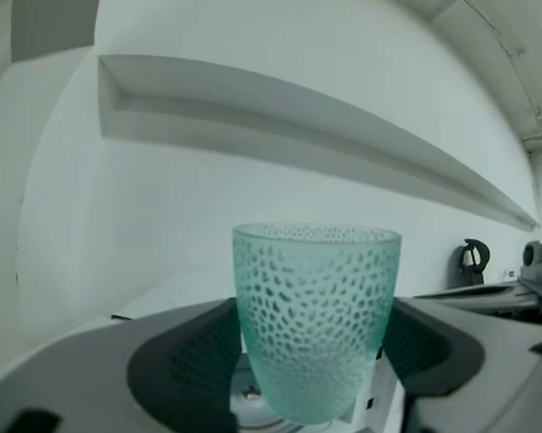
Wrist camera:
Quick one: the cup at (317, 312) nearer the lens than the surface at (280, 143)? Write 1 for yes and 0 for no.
1
